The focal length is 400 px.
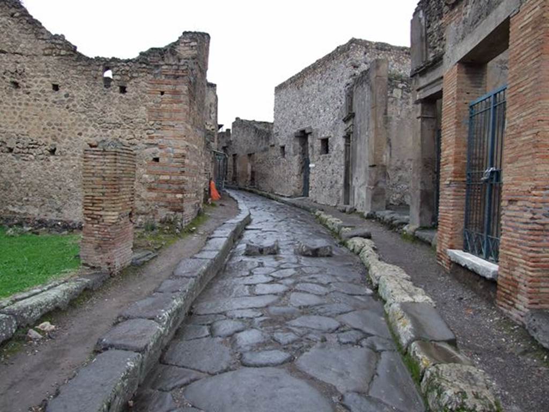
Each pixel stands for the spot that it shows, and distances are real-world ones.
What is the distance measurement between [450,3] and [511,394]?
5.30m

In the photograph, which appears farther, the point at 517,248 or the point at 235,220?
the point at 235,220

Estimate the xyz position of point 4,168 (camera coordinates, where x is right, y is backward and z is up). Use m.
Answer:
(-5.65, -8.34, 0.78)

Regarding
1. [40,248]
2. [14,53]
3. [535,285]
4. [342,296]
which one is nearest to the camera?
[535,285]

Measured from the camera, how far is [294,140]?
68.2ft

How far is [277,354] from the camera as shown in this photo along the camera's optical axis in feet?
10.2

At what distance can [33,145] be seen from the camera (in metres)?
8.27

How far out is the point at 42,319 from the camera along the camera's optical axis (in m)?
3.36

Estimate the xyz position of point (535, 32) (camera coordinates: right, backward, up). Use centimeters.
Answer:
(235, -359, 156)

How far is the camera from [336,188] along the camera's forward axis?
16.1m

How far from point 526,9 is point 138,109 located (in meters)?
6.75

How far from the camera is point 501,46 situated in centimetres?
496

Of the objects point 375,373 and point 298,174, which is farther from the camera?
point 298,174

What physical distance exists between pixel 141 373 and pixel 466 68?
546cm

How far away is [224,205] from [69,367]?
11.4 meters

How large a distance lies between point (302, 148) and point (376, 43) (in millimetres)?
6448

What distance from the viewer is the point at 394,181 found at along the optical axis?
41.2ft

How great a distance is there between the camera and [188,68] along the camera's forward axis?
8.04m

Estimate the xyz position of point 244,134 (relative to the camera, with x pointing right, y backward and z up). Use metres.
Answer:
(-2.10, -28.09, 5.04)

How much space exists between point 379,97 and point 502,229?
8.43 meters

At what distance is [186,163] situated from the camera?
819cm

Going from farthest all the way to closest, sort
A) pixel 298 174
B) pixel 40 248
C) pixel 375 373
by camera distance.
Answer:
1. pixel 298 174
2. pixel 40 248
3. pixel 375 373

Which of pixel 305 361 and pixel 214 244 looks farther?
pixel 214 244
